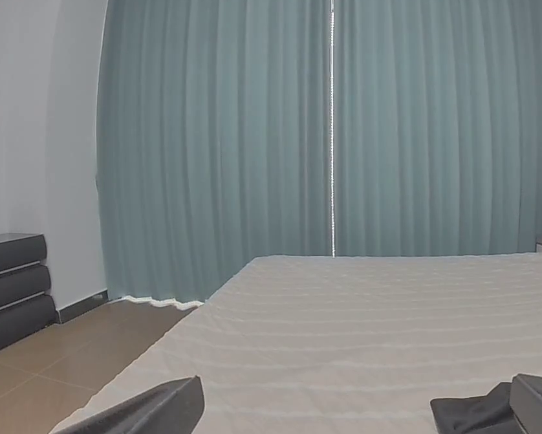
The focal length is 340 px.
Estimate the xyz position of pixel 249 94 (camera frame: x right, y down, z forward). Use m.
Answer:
(-0.148, -0.750, 2.039)

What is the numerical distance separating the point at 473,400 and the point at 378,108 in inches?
68.82

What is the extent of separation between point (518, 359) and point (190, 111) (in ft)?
7.05

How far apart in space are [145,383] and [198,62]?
2.02 metres

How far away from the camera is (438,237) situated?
1856mm

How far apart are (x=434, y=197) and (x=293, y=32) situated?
1348 millimetres

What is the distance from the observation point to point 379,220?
1.94 meters

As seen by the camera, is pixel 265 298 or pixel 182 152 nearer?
pixel 265 298

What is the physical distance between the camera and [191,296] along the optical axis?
90.29 inches

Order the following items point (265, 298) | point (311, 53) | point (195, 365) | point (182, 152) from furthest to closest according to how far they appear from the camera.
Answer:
1. point (182, 152)
2. point (311, 53)
3. point (265, 298)
4. point (195, 365)

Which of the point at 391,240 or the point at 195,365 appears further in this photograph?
the point at 391,240

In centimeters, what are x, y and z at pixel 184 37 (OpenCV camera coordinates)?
(-62.2, -117.9, 212.1)

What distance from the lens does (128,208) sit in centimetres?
231.8

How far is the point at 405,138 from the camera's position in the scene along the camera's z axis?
184.7cm

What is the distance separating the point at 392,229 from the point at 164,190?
148.8 cm

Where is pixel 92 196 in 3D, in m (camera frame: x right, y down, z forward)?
(-1.262, -0.143, 2.316)

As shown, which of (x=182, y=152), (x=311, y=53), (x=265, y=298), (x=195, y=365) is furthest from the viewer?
(x=182, y=152)

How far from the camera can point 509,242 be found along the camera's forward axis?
1.75 meters

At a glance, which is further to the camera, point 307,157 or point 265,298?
point 307,157

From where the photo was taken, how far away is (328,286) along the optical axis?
46.19 inches

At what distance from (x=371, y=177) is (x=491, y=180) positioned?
29.85 inches

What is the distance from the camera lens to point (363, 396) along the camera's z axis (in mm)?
513

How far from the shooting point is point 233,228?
215.9 centimetres
